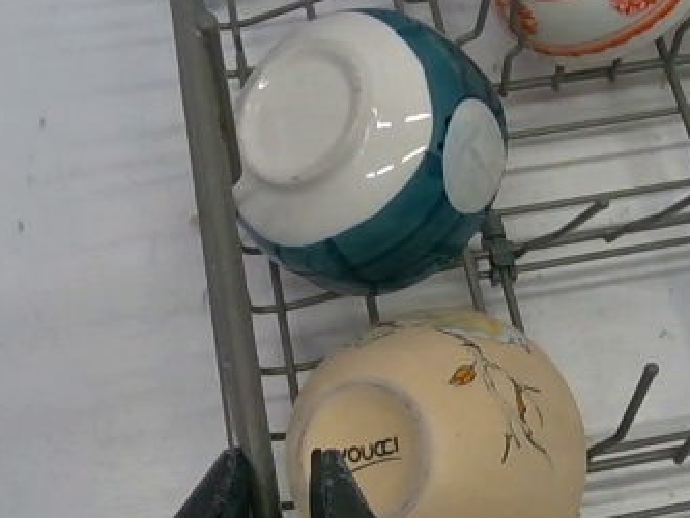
What's the depth to the point at [94, 349]? (Unit: millimeters) Just the number. 398
Estimate the distance that separates the point at [353, 504] and the cream bowl at [454, 456]. (Unit: millimeters) Just the number. 148
How far off is the cream bowl at [454, 456] from whoever took this picture? (Unit: millimeters) Just the number. 252
ok so the point at [353, 504] and the point at [651, 297], which one is further away from the camera in this shot point at [651, 297]
